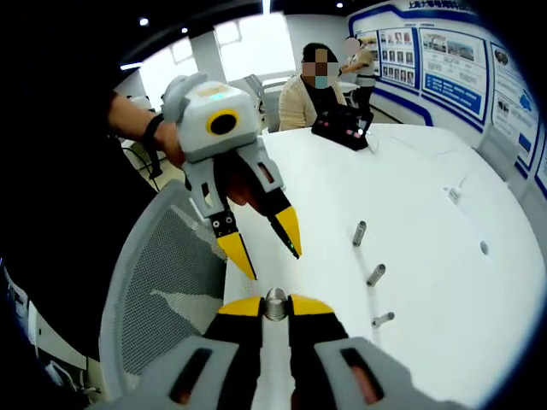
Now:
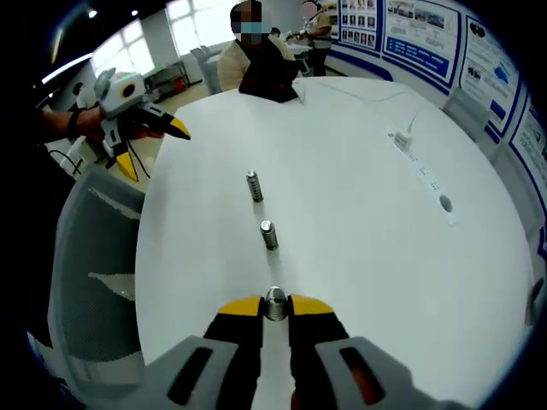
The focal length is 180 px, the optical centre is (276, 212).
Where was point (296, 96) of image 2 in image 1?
[366, 146]
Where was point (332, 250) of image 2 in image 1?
[410, 287]
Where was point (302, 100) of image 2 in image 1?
[374, 150]
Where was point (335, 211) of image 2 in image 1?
[411, 257]
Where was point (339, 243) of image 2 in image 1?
[415, 282]
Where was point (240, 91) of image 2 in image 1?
[313, 132]
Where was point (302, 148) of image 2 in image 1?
[383, 199]
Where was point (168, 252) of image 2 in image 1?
[267, 283]
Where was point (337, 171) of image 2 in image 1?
[410, 223]
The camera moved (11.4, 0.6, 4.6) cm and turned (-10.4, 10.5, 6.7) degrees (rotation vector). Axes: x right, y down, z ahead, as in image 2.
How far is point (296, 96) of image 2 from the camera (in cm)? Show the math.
Same point in image 1: (366, 146)
Lens distortion: too large to triangulate
Depth: about 46.8 cm
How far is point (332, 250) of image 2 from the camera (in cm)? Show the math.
Same point in image 1: (410, 287)
Lens distortion: too large to triangulate
Depth: about 22.5 cm
